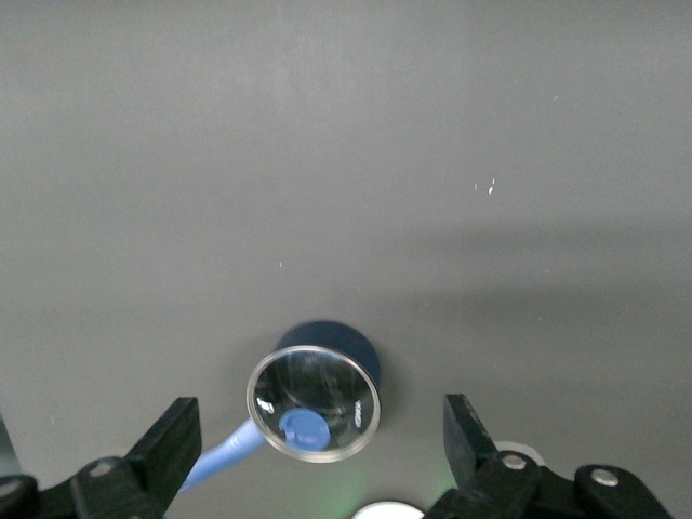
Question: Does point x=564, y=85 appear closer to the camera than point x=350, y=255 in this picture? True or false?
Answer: true

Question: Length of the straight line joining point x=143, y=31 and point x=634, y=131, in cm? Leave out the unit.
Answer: 57.9

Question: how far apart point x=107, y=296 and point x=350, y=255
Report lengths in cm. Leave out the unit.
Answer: 37.4

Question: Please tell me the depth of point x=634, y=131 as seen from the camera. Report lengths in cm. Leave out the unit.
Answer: 46.3

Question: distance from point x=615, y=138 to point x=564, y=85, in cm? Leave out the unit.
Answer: 8.4

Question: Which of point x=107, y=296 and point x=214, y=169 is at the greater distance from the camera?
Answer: point x=107, y=296

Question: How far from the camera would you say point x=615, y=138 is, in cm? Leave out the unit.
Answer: 46.8

